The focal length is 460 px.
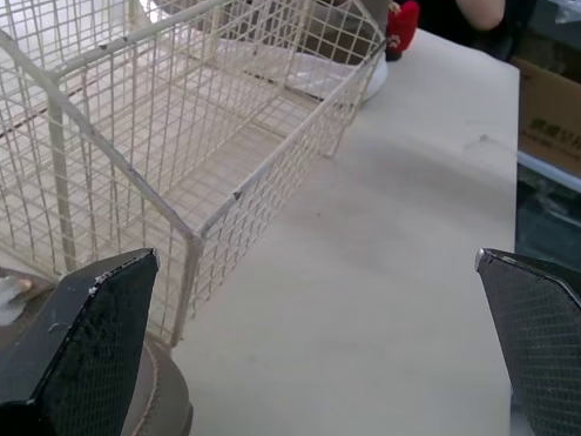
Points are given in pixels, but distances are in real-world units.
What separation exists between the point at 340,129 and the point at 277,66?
3.35 inches

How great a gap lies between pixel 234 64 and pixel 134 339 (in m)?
0.35

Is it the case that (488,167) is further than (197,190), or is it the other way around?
(488,167)

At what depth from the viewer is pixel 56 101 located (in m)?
0.15

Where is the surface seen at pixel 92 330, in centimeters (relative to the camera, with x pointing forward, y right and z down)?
(6.6, -2.9, 1.6)

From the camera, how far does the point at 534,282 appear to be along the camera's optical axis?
81mm

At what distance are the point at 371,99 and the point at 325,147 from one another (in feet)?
0.42

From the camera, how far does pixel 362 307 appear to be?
295mm

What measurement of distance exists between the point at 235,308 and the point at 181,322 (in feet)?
0.20

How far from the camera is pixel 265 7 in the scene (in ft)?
1.17

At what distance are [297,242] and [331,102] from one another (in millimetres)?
95

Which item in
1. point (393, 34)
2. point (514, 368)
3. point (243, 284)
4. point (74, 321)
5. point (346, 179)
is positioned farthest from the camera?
point (393, 34)

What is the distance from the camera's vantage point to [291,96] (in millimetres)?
450

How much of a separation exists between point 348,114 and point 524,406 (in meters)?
0.32

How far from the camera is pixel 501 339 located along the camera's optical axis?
0.306 ft

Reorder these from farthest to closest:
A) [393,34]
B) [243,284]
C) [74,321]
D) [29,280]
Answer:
1. [393,34]
2. [243,284]
3. [29,280]
4. [74,321]

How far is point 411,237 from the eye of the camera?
35.7cm

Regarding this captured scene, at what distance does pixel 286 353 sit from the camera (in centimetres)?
25.5

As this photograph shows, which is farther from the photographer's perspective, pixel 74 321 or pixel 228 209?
pixel 228 209

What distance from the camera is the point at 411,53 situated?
0.62 m

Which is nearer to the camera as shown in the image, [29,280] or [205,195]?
[29,280]

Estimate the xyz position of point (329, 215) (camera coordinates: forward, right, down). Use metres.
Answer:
(0.348, 0.028, -0.002)

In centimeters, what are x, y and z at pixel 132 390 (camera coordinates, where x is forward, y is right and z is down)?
(8.3, -2.9, 3.1)
